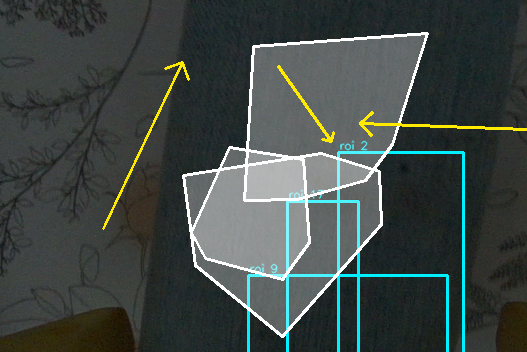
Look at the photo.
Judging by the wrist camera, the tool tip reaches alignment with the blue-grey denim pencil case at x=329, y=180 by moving up.
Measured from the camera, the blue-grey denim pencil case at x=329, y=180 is 73 millimetres away.
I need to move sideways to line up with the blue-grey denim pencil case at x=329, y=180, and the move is 2 millimetres right.
